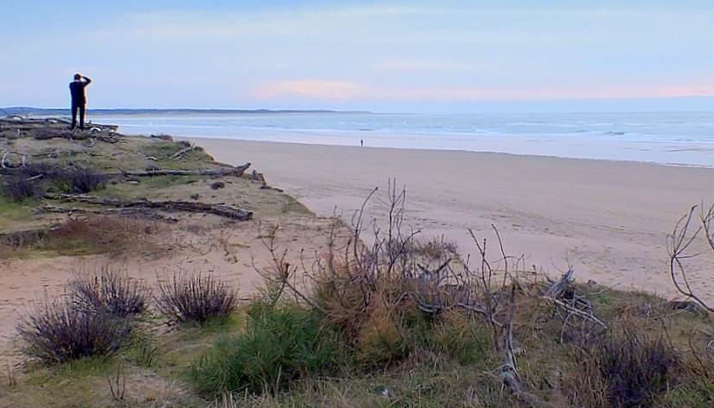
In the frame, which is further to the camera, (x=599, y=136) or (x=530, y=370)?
(x=599, y=136)

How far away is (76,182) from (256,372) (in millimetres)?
9710

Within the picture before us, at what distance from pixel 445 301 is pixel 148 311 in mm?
2916

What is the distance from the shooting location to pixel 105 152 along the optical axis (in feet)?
56.1

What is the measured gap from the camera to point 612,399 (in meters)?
4.44

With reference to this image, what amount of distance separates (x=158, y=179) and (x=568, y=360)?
11.3 metres

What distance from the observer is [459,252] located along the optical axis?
1063 centimetres

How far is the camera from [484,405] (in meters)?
4.71

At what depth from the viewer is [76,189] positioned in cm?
1372

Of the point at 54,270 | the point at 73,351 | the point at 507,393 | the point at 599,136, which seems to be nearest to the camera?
the point at 507,393

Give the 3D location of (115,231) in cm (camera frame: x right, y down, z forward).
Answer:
(-322, 38, 1049)

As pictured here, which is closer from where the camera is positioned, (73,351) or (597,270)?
(73,351)

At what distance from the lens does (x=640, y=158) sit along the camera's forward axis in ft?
86.5

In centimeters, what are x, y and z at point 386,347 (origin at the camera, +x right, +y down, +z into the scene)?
(22, 105, 552)

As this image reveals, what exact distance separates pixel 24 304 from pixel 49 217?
436 centimetres

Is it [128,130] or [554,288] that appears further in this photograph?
[128,130]

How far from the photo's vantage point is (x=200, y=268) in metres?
9.21

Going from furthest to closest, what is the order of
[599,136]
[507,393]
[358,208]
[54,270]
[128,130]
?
[128,130], [599,136], [358,208], [54,270], [507,393]

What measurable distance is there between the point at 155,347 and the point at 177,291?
0.84m

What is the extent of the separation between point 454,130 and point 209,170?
41.2 m

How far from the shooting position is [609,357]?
4692 mm

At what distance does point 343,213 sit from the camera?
1415 centimetres

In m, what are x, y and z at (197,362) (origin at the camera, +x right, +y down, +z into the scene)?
(-1.13, 1.14, 5.55)
